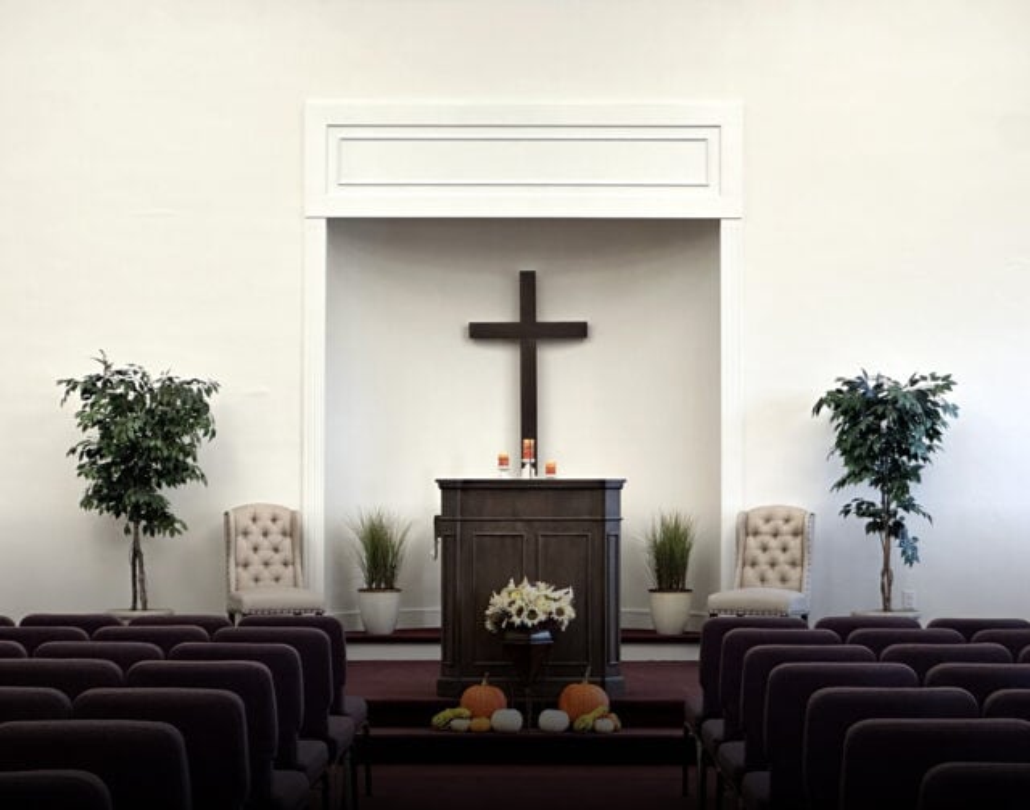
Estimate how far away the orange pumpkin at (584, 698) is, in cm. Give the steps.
Edges: (558, 707), (606, 692)
True size ≈ 25.0 cm
Size in pixels = √((606 − 558)² + (707 − 692)²) = 50 px
Focal length ≈ 1510 px
Distance from the camera = focal length × true size ÷ size in pixels = 1510 × 25.0 ÷ 50 = 755.0 cm
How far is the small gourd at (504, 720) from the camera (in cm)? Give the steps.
Edges: (490, 720), (523, 720)
True size ≈ 16.0 cm
Size in pixels = 523 − 490 = 33 px
Distance from the camera = focal length × true size ÷ size in pixels = 1510 × 16.0 ÷ 33 = 732.1 cm
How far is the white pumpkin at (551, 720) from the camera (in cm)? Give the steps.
Edges: (537, 721), (570, 721)
True size ≈ 16.2 cm
Size in pixels = 570 − 537 = 33 px
Distance from the camera = focal length × true size ÷ size in pixels = 1510 × 16.2 ÷ 33 = 741.3 cm
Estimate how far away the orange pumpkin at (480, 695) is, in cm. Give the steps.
Edges: (465, 709), (500, 688)
True size ≈ 20.0 cm
Size in pixels = √((500 − 465)² + (709 − 688)²) = 41 px
Distance from the camera = focal length × true size ÷ size in pixels = 1510 × 20.0 ÷ 41 = 736.6 cm
